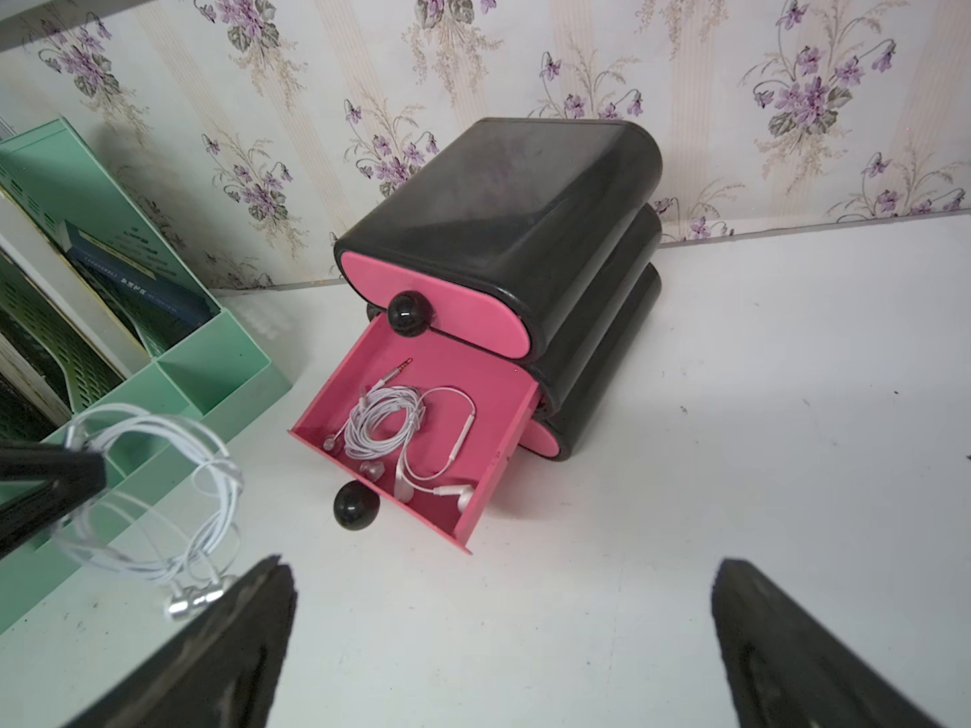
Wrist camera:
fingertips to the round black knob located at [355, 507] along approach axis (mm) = 154
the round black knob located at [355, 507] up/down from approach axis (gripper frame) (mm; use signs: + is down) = 144
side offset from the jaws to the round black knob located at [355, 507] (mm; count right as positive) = -94
